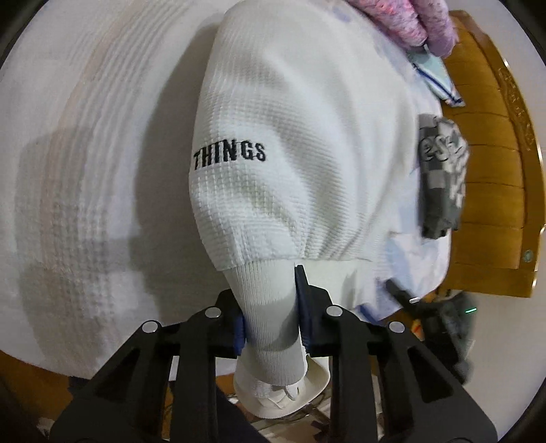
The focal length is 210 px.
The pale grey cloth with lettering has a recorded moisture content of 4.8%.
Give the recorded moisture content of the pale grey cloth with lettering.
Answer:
4.8%
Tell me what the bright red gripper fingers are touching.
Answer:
The gripper fingers are black, not bright red, and they are touching the pale grey cloth.
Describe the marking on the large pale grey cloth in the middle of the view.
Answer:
It has a short line of dark printed lettering.
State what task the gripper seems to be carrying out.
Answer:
It seems to be picking up or handling a piece of fabric.
Does the spot at (442, 177) appear closer to the camera than the spot at (261, 96) in this picture? Return JSON.
Answer:
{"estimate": false}
